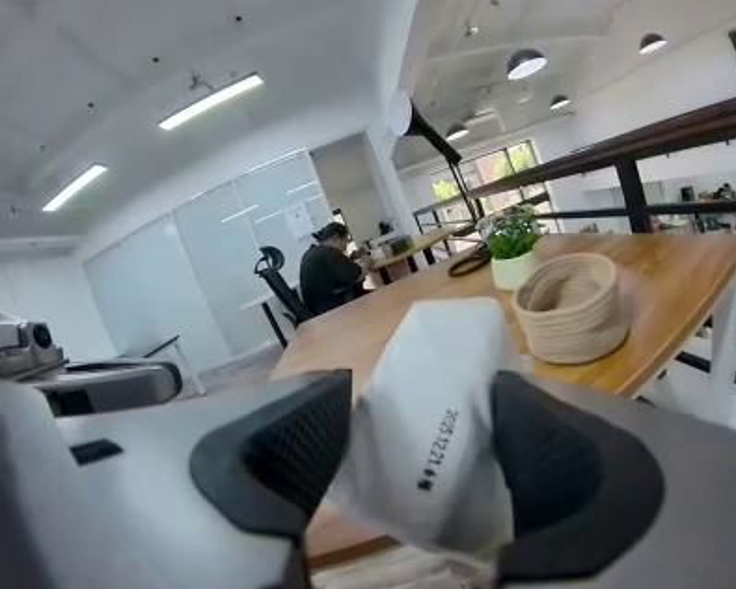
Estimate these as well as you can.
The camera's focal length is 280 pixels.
Input: How far does the spot at pixel (489, 114) lie from the point of view of this shot (m)?
Output: That's 5.22 m.
Input: What's the camera depth reading for the spot at pixel (392, 181) (m)?
Output: Close to 3.91 m.
Input: I need the depth offset of the spot at pixel (356, 176) relative to the spot at pixel (399, 353), please. (in m)
Output: Roughly 6.09 m farther from the camera.
Input: I want the one farther from the camera, the spot at pixel (401, 420) or the spot at pixel (250, 163).
Output: The spot at pixel (250, 163) is farther.
Input: I'd like the distance from the camera to the spot at pixel (310, 38). (in m)
Output: Around 2.72 m.
Input: How far is it from the spot at pixel (250, 163) over to the spot at pixel (399, 353) (m)?
Output: It comes to 4.67 m.
